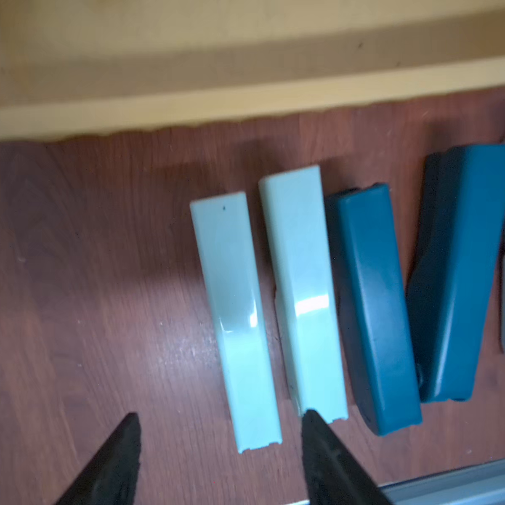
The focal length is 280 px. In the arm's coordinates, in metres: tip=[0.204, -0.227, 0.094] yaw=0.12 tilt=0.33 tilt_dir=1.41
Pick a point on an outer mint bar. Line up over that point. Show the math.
Outer mint bar: at (235, 319)
Spot straight below the gripper: (216, 343)
Gap right in the image ≈ 0.009 m
Gap up in the image ≈ 0.012 m
Image right, in the arm's axes = (cos(yaw), sin(yaw)) = (cos(0.12), sin(0.12)) = (0.993, 0.120)
Image up, in the arm's axes = (-sin(yaw), cos(yaw)) = (-0.120, 0.993)
Move = gap right * image right + gap up * image up = 0.009 * (0.993, 0.120) + 0.012 * (-0.120, 0.993) = (0.007, 0.013) m
New position = tip + move = (0.204, -0.227) + (0.007, 0.013) = (0.211, -0.214) m
Distance to move = sqrt(0.007^2 + 0.013^2) = 0.015 m
Lined up to begin with (within 0.02 m)? 0.015 < 0.02, so yes
